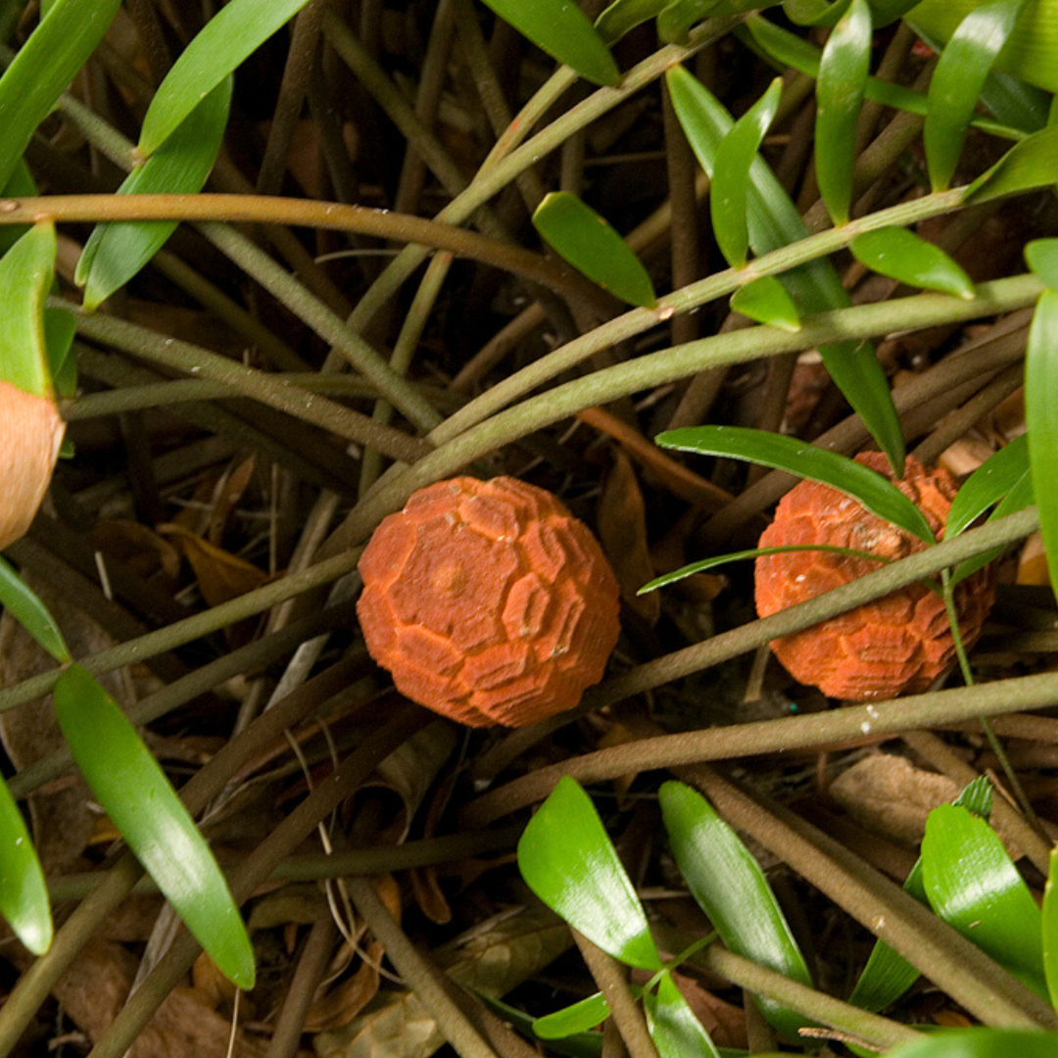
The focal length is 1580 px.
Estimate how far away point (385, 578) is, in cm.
34.9
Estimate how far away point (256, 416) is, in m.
0.430
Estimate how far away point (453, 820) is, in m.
0.439
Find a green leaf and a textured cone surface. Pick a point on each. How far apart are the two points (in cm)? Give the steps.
Green leaf: pixel (805, 279), depth ~ 32.9 cm
Textured cone surface: pixel (488, 602), depth ~ 33.8 cm
Offset in the image plane ~ 9.5 cm
Depth offset = 33.8 - 32.9 = 0.9 cm
Straight-line distance = sqrt(offset in the image plane**2 + depth offset**2) = sqrt(9.5**2 + 0.9**2) = 9.5 cm
